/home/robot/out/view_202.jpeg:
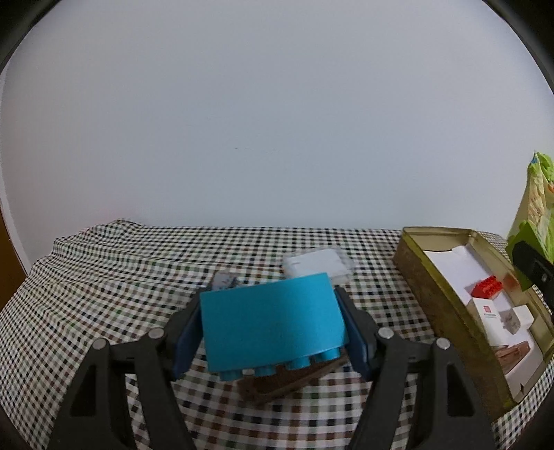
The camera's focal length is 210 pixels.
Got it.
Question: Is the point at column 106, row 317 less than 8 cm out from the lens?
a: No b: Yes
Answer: a: No

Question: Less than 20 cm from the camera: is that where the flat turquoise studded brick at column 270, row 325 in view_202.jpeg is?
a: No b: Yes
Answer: b: Yes

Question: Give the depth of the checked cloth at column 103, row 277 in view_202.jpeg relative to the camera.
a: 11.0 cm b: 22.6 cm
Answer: b: 22.6 cm

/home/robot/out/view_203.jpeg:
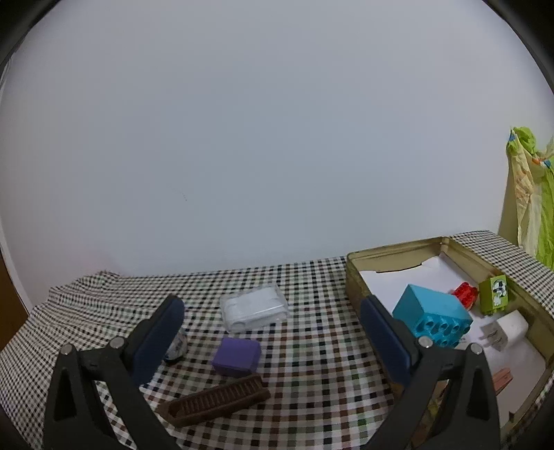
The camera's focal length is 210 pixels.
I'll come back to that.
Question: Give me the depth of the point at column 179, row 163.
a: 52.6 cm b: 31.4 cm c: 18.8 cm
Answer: b: 31.4 cm

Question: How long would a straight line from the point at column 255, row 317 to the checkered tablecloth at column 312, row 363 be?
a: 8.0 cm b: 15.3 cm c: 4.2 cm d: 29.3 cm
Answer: a: 8.0 cm

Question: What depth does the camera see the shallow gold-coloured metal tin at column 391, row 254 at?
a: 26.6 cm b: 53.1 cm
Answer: a: 26.6 cm

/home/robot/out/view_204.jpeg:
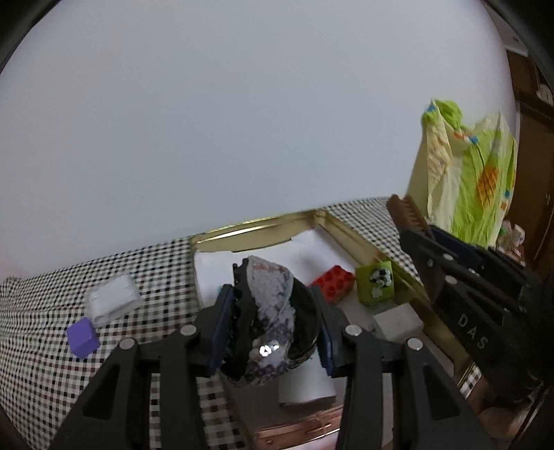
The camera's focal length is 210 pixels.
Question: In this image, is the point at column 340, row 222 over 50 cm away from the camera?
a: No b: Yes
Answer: a: No

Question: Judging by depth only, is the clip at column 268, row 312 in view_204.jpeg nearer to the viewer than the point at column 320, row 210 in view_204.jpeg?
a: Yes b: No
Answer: a: Yes

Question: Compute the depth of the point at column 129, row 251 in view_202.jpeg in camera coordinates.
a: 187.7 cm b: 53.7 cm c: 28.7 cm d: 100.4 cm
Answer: c: 28.7 cm

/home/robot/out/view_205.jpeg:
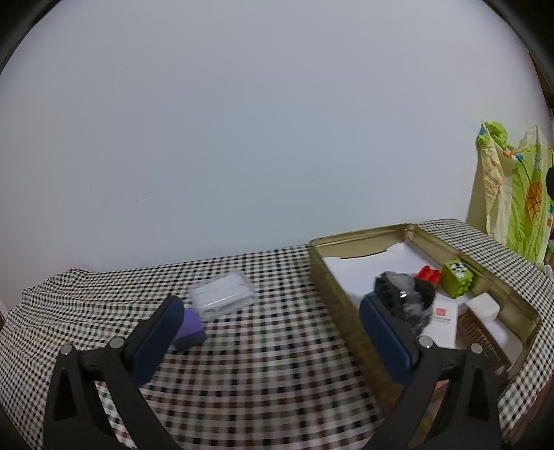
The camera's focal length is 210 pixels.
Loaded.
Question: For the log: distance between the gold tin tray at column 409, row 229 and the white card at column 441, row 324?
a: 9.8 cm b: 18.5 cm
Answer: b: 18.5 cm

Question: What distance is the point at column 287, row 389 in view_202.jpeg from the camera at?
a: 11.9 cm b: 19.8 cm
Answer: a: 11.9 cm

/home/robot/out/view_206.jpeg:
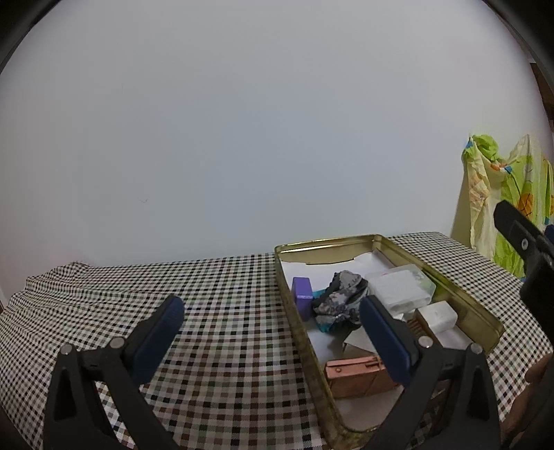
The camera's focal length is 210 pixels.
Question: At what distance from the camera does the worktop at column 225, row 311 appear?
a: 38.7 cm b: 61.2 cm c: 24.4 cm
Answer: c: 24.4 cm

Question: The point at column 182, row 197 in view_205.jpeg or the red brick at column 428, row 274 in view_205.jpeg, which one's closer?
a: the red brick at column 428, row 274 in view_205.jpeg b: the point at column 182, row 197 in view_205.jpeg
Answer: a: the red brick at column 428, row 274 in view_205.jpeg

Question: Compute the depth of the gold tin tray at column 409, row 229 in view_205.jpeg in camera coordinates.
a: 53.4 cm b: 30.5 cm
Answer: b: 30.5 cm

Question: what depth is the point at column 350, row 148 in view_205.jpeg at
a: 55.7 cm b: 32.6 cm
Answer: b: 32.6 cm

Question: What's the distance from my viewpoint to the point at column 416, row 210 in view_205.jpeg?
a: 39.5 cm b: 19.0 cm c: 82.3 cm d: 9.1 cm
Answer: a: 39.5 cm

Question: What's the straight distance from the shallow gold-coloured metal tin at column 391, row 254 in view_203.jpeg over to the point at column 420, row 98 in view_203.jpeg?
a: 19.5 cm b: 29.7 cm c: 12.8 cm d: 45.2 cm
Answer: b: 29.7 cm

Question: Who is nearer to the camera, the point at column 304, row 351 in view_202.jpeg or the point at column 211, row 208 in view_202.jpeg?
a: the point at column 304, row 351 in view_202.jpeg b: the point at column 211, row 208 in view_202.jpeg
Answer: a: the point at column 304, row 351 in view_202.jpeg

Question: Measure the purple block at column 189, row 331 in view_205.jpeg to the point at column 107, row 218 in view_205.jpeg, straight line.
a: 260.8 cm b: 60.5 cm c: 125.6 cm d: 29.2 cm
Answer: d: 29.2 cm

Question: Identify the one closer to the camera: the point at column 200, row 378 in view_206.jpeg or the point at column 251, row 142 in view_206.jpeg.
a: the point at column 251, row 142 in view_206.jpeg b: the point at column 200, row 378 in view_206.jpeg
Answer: b: the point at column 200, row 378 in view_206.jpeg

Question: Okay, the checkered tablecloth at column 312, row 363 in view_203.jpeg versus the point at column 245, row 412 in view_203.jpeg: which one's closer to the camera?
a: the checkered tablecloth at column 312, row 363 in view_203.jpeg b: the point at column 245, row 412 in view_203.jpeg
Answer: b: the point at column 245, row 412 in view_203.jpeg

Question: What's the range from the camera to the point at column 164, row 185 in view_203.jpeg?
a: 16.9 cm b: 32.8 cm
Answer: b: 32.8 cm

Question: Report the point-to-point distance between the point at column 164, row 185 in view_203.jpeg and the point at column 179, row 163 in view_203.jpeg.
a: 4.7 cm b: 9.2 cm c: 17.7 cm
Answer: a: 4.7 cm

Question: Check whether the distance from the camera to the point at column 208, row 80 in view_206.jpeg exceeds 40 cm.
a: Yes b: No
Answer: b: No

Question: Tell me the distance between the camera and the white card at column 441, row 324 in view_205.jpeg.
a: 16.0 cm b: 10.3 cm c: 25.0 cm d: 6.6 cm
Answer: a: 16.0 cm

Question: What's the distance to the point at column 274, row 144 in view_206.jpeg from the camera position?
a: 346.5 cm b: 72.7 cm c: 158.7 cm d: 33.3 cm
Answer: d: 33.3 cm

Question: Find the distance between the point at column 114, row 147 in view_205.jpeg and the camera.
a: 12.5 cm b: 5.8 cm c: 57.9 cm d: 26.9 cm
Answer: d: 26.9 cm

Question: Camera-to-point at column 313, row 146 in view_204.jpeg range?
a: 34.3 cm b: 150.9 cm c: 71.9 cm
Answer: a: 34.3 cm

